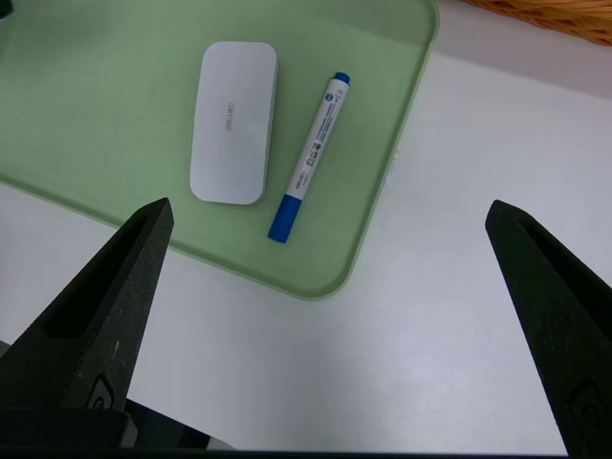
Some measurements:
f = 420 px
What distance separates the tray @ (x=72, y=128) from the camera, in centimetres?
37 cm
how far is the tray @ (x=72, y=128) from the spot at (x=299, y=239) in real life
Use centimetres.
23 cm
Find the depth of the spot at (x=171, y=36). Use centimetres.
36 cm
